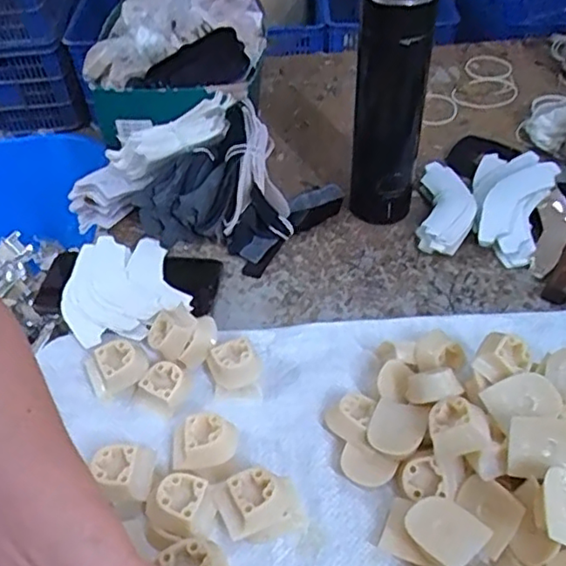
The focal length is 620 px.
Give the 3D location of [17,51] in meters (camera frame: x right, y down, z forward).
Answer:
(-0.856, -0.746, 2.034)

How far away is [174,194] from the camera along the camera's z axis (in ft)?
1.969

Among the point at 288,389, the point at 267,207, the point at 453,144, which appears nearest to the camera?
the point at 288,389

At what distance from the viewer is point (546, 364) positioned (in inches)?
17.00

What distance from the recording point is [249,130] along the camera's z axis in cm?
63.3

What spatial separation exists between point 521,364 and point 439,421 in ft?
0.255

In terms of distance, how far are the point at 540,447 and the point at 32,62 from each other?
2.135 m

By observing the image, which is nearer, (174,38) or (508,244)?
(508,244)

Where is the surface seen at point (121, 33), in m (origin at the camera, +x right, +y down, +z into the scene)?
(-0.181, -0.280, 0.705)

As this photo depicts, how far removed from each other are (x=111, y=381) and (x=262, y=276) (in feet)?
0.592

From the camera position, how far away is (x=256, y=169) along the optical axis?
61.9cm

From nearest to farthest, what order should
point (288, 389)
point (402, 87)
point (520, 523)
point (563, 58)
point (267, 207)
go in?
1. point (520, 523)
2. point (288, 389)
3. point (402, 87)
4. point (267, 207)
5. point (563, 58)

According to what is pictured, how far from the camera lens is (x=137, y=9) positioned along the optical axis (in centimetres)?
72.9

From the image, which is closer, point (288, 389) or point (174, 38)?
point (288, 389)

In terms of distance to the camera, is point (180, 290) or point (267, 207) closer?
point (180, 290)

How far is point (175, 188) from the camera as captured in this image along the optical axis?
1.973ft

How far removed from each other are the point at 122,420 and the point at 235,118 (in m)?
0.333

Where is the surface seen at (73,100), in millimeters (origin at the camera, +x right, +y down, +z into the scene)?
(-705, -614, 2117)

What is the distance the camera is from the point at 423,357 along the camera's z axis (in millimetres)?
481

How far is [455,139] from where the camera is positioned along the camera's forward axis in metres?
0.758

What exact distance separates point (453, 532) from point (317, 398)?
14.7cm

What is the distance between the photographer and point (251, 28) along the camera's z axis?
0.726 metres

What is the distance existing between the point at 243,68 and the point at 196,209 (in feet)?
0.582
